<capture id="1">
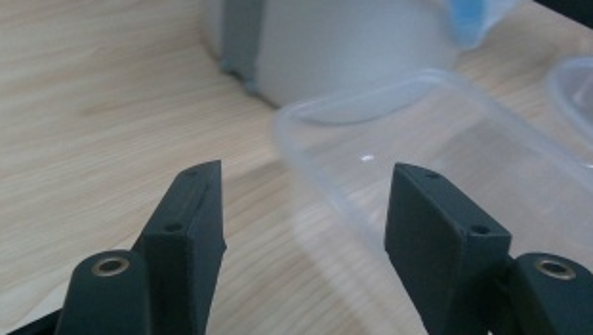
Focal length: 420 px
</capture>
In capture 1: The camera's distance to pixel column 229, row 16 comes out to 258 millimetres.
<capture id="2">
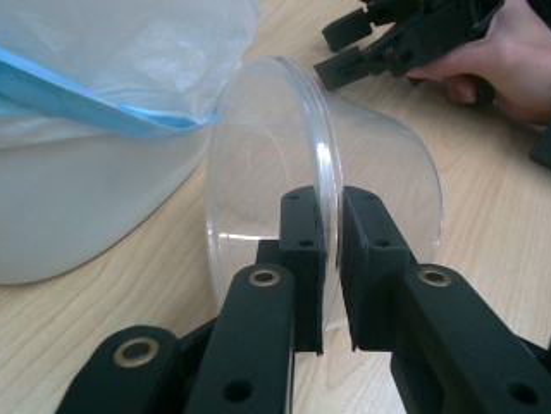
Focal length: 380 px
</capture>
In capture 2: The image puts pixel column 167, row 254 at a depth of 209 millimetres.
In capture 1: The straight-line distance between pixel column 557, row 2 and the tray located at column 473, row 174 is 1174 millimetres.
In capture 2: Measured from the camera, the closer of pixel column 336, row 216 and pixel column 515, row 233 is pixel column 336, row 216.
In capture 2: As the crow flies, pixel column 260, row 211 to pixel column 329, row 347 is 78 millimetres.
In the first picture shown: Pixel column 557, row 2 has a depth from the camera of 1179 millimetres.
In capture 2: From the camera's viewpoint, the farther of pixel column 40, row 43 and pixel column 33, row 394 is pixel column 33, row 394.
